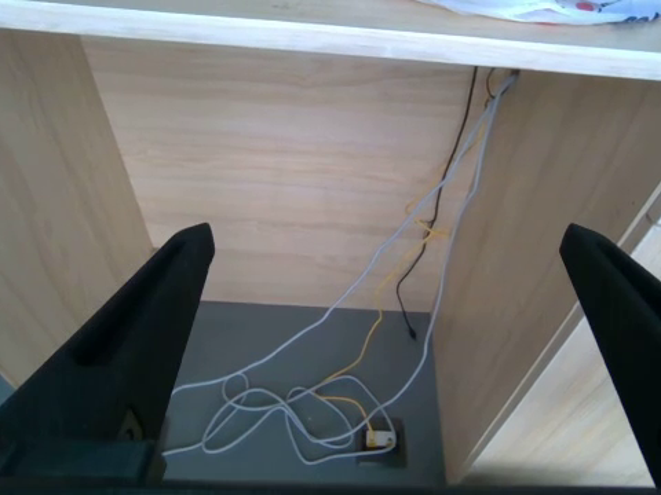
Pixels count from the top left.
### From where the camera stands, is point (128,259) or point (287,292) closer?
point (128,259)

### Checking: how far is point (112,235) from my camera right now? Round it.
38 in

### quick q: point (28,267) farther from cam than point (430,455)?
no

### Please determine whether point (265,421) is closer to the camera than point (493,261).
no

